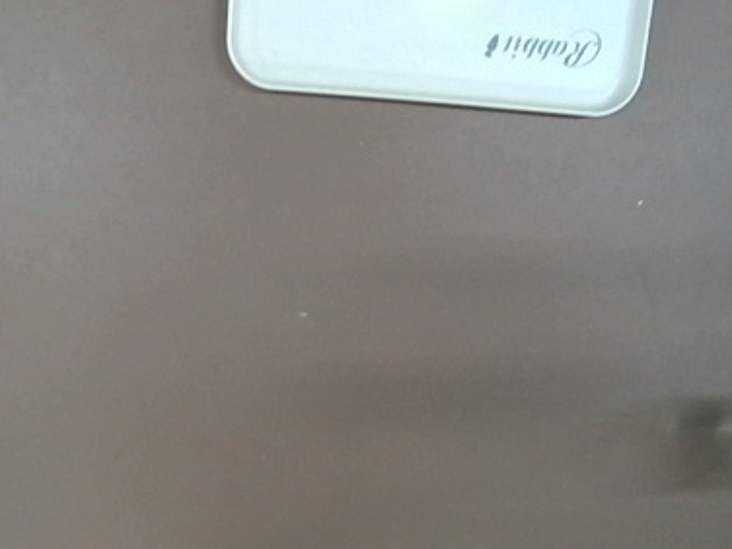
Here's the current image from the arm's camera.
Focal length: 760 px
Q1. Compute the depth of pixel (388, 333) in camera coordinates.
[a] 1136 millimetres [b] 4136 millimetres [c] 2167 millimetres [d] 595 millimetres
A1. [d] 595 millimetres

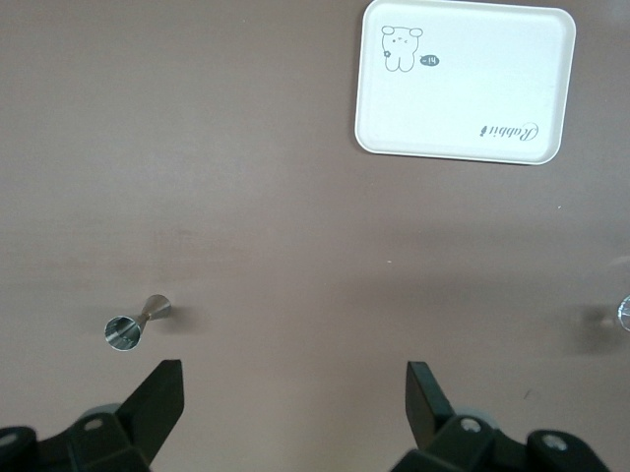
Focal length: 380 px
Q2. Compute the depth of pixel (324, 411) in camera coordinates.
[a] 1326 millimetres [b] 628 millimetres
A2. [b] 628 millimetres

